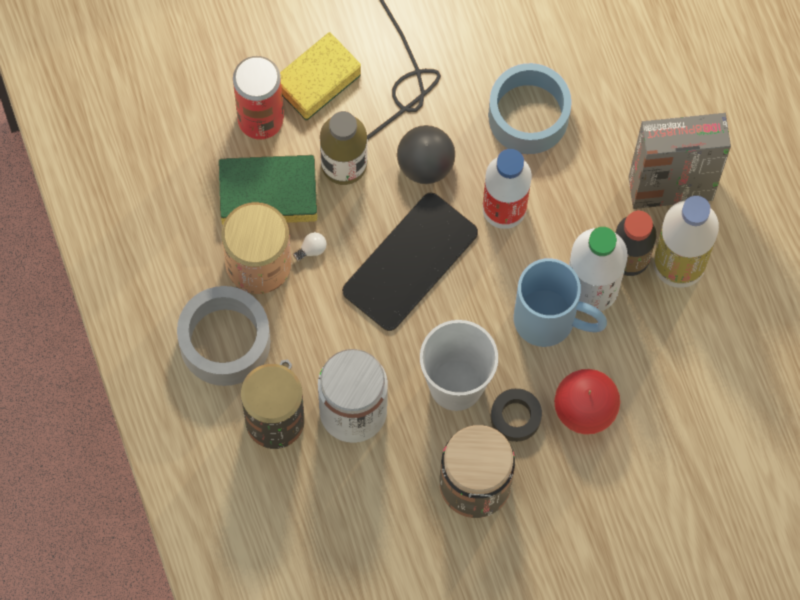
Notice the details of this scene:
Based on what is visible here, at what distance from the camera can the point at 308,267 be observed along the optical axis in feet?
11.253

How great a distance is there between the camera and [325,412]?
10.817 ft

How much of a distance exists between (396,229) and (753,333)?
41.8 cm

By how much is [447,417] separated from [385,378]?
133 millimetres

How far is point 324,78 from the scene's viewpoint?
11.353 feet

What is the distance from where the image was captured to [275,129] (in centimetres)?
345.7

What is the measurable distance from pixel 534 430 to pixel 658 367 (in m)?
0.162

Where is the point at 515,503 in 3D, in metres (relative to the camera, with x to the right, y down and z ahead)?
(0.127, 0.224, 3.352)

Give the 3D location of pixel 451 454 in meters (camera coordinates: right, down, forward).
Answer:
(0.055, 0.165, 3.246)

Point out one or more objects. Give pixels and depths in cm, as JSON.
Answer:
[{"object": "box", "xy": [678, 159], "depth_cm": 330.5}, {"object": "bulb", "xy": [311, 246], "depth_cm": 341.2}]

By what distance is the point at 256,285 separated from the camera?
3.384 meters

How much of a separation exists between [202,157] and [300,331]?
9.28 inches

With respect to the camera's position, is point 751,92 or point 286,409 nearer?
point 286,409

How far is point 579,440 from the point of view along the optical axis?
3374 mm

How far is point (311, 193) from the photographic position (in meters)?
3.423

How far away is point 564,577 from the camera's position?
10.919 feet

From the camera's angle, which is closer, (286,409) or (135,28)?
(286,409)
